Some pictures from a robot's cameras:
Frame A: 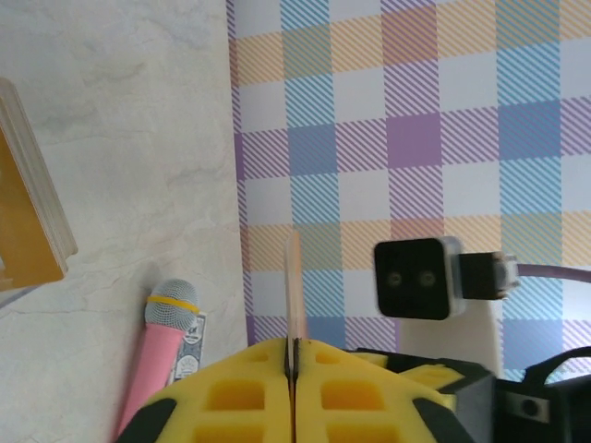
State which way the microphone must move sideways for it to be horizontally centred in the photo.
right
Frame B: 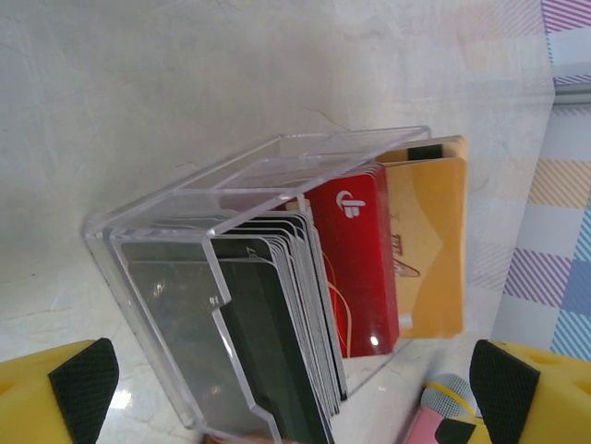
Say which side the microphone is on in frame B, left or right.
right
